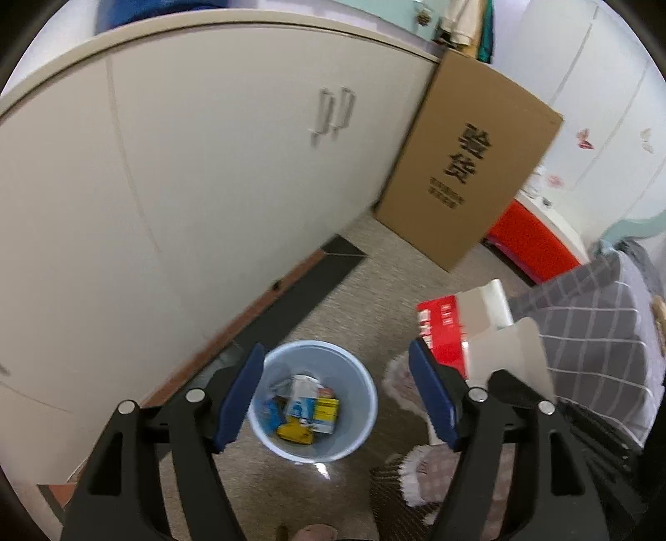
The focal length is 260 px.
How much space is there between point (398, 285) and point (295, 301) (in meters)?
0.401

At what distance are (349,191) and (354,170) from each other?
0.287 ft

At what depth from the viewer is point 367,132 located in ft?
1.984

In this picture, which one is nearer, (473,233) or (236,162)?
(236,162)

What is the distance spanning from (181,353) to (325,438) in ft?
1.392

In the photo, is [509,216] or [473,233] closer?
[473,233]

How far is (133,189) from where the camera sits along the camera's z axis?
0.218 m

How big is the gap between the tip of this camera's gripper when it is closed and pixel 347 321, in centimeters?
71.5

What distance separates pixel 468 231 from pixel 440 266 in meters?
0.227

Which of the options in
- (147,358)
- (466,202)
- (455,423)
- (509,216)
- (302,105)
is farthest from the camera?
(509,216)

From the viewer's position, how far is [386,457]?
24.04 inches

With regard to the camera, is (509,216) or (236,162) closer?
(236,162)

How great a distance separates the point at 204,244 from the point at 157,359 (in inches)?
12.28

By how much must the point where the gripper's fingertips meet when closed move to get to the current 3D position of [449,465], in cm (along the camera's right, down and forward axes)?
(15.1, 21.2, 11.5)

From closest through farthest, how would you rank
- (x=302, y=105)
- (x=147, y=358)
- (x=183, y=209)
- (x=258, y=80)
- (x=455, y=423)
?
1. (x=455, y=423)
2. (x=258, y=80)
3. (x=183, y=209)
4. (x=302, y=105)
5. (x=147, y=358)

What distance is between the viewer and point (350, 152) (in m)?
0.608

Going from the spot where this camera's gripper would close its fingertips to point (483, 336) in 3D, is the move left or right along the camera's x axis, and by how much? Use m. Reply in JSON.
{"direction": "right", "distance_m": 0.097}

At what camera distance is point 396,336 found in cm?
84.3

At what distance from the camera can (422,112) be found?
2.348 feet

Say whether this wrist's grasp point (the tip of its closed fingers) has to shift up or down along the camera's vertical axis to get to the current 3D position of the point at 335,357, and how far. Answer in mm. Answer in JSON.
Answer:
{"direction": "down", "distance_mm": 129}

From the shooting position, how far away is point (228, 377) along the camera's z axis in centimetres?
8.3

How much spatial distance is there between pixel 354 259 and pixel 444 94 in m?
0.704

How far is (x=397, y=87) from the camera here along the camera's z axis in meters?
0.535

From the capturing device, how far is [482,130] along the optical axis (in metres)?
0.628

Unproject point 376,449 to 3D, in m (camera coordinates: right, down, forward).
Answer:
(0.120, 0.501, 0.620)

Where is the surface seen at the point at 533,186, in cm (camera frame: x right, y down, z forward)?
(101.2, -46.8, 94.7)

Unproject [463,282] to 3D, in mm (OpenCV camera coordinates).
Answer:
(586, 20, 1061)
